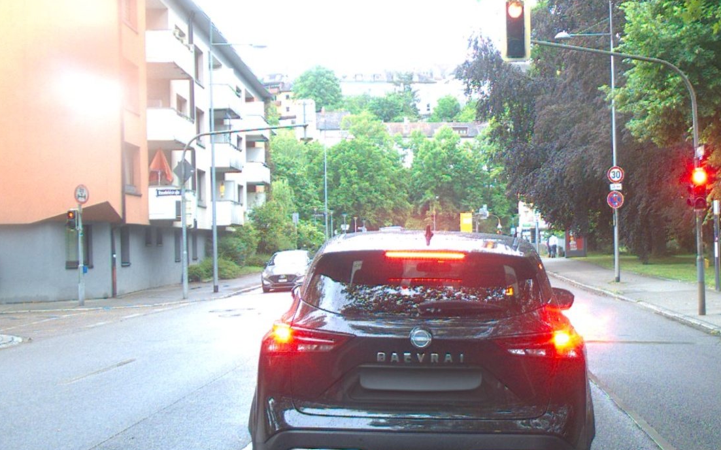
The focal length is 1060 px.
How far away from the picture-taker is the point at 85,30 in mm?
34509

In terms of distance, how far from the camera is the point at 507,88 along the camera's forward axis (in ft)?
207

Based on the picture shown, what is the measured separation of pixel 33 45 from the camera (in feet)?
113

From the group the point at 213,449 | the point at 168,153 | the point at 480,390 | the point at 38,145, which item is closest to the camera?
the point at 480,390

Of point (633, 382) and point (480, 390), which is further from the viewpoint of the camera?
point (633, 382)

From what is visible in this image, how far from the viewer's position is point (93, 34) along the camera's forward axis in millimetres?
34493

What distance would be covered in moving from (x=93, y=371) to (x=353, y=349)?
1020 centimetres

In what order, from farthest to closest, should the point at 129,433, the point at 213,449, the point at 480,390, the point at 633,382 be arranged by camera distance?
the point at 633,382
the point at 129,433
the point at 213,449
the point at 480,390

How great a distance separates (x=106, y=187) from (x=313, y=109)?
7.06m

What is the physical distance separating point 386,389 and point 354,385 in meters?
0.16

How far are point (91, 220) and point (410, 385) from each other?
1250 inches

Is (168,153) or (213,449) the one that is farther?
(168,153)

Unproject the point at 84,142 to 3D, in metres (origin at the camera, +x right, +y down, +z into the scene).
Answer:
(-8.65, -2.50, 34.50)

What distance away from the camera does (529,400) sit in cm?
505

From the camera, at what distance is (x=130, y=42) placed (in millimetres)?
37754

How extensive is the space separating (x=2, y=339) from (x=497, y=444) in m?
17.8

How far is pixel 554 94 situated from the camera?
5488 centimetres

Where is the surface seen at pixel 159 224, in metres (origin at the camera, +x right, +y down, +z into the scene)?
(-7.64, -0.01, 41.49)

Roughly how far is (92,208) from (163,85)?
1097 cm

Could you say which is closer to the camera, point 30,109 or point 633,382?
point 633,382

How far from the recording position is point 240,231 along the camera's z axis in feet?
192

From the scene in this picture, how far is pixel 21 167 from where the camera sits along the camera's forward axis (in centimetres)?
3453

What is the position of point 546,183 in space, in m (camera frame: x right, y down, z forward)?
(9.50, -2.05, 53.50)
